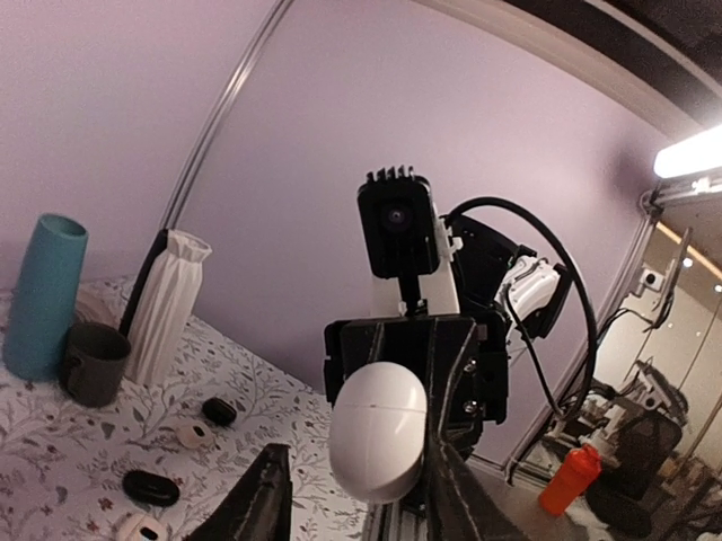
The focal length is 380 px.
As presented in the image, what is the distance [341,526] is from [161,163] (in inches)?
31.50

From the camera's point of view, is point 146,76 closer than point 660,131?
Yes

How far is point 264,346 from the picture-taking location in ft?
2.889

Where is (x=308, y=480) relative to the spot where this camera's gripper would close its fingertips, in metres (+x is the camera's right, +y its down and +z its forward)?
(-0.073, 0.269, 0.415)

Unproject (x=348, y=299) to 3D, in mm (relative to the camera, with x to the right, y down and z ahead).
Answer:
(-20, 75, 844)

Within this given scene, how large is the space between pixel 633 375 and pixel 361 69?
0.961 metres

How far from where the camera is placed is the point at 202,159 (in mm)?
884

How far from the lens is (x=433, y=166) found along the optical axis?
80.2 centimetres

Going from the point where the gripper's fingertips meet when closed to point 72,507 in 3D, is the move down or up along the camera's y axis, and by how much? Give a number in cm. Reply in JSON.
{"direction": "down", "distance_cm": 19.3}

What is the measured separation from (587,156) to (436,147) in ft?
1.158

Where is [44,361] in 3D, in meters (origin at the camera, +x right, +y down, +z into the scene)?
(-0.402, 0.124, 0.372)

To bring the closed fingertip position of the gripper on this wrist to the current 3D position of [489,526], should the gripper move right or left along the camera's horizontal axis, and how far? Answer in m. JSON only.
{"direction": "right", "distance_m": 0.025}

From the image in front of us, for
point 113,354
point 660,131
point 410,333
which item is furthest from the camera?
point 660,131

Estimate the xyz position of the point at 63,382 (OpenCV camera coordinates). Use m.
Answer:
(-0.362, 0.145, 0.365)

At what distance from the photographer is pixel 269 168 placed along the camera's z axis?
0.863 meters

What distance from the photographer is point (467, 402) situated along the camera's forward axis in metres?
0.173

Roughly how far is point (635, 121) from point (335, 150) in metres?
0.730

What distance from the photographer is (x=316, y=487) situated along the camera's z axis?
50.3cm

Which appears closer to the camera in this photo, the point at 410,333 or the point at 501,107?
the point at 410,333

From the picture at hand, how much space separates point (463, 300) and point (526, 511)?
0.686m

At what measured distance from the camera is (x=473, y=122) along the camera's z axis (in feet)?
2.566

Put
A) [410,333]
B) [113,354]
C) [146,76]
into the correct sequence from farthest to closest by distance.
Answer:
1. [146,76]
2. [113,354]
3. [410,333]

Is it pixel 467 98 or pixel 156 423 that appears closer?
pixel 156 423

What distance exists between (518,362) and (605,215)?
1.270ft

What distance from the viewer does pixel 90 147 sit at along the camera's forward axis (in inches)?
22.07

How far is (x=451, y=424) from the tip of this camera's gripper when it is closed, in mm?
89

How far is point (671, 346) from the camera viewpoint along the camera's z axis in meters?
2.942
